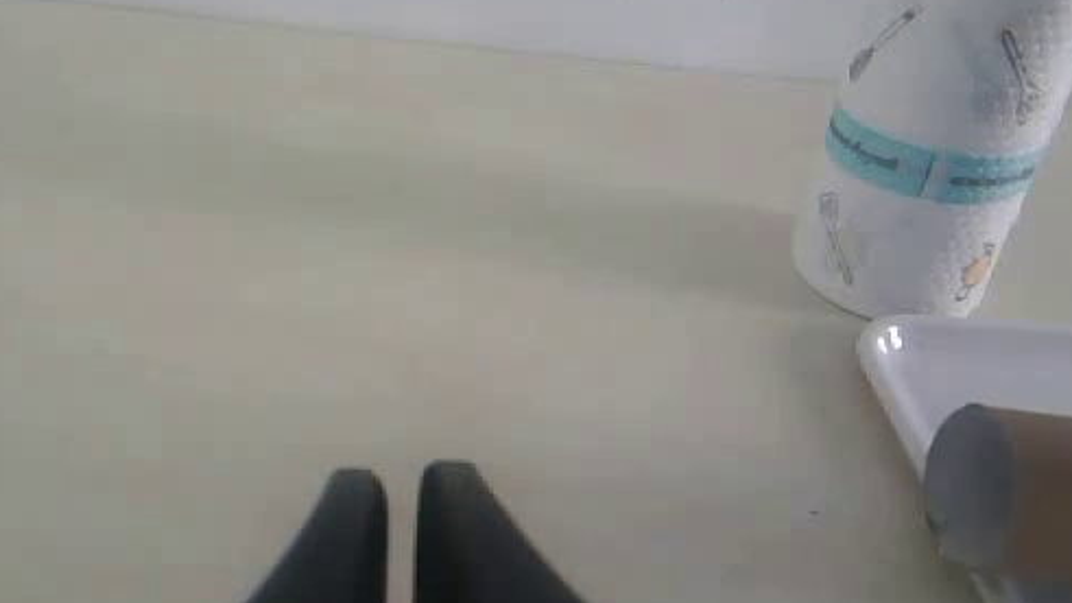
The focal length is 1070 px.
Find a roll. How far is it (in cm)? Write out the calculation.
Location: (950, 73)
Edges: (876, 37), (1066, 101)
Span in pixels = √((1066 − 876)² + (101 − 37)²) = 200 px
True span ≈ 7.1 cm
Distance from the camera = focal length × true span / span in pixels = 1070 × 7.1 / 200 = 38.0 cm
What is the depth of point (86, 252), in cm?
43.3
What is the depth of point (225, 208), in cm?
46.9
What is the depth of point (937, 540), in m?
0.34
